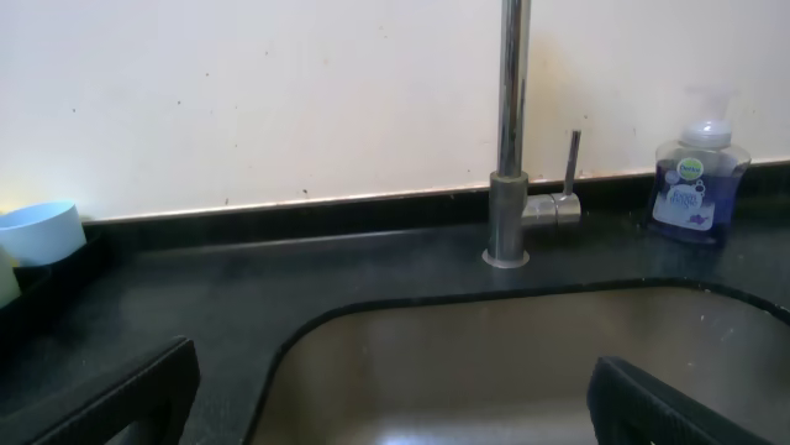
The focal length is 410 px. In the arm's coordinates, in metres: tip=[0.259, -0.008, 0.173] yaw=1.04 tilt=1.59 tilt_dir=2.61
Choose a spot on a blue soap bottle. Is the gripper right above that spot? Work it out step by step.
Blue soap bottle: at (699, 179)
Spot straight below the gripper: below the image
Error right in the image ≈ 0.295 m
Error up in the image ≈ 0.321 m
Image right, in the arm's axes = (cos(yaw), sin(yaw)) = (cos(1.04), sin(1.04)) = (0.506, 0.862)
Image up, in the arm's axes = (-sin(yaw), cos(yaw)) = (-0.862, 0.506)
Move = error right × image right + error up × image up = 0.295 × (0.506, 0.862) + 0.321 × (-0.862, 0.506) = (-0.127, 0.417) m
Target = tip + move = (0.259, -0.008) + (-0.127, 0.417) = (0.132, 0.409) m
Length of the move = √((-0.127)² + 0.417²) = 0.436 m
Lined up (within 0.02 m)? 0.436 ≥ 0.02, so no
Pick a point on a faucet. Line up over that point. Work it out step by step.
Faucet: at (509, 136)
Spot straight below the gripper: below the image
Error right in the image ≈ 0.098 m
Error up in the image ≈ 0.301 m
Image right, in the arm's axes = (cos(yaw), sin(yaw)) = (cos(1.04), sin(1.04)) = (0.506, 0.862)
Image up, in the arm's axes = (-sin(yaw), cos(yaw)) = (-0.862, 0.506)
Move = error right × image right + error up × image up = 0.098 × (0.506, 0.862) + 0.301 × (-0.862, 0.506) = (-0.210, 0.237) m
Target = tip + move = (0.259, -0.008) + (-0.210, 0.237) = (0.049, 0.229) m
Length of the move = √((-0.210)² + 0.237²) = 0.317 m
Lined up to begin with (within 0.02 m)? 0.317 ≥ 0.02, so no
